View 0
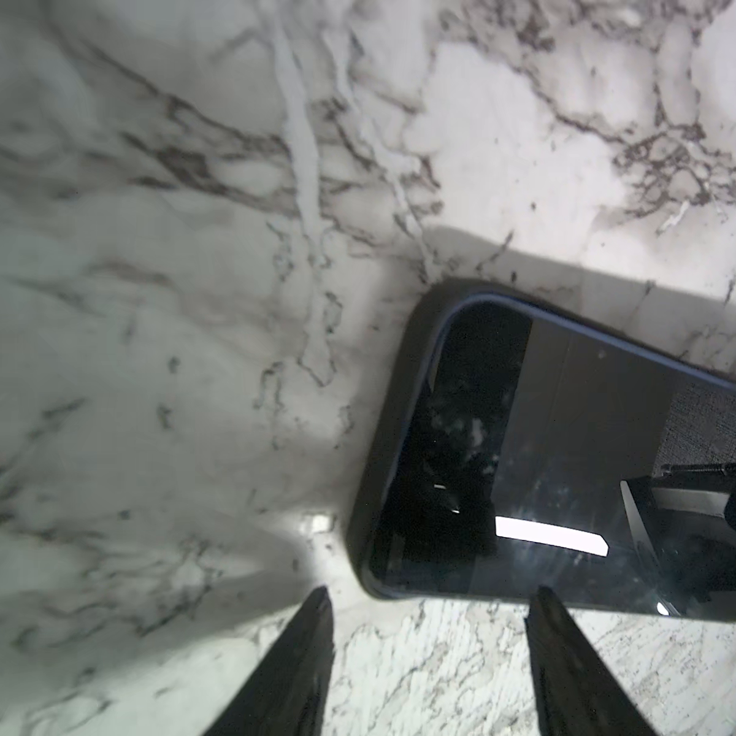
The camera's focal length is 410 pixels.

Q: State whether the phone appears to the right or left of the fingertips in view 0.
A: right
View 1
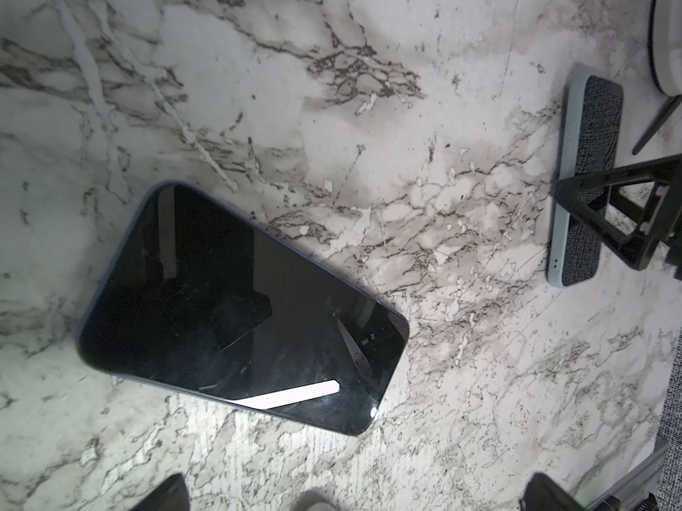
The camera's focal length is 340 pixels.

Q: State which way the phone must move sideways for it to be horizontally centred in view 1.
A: right
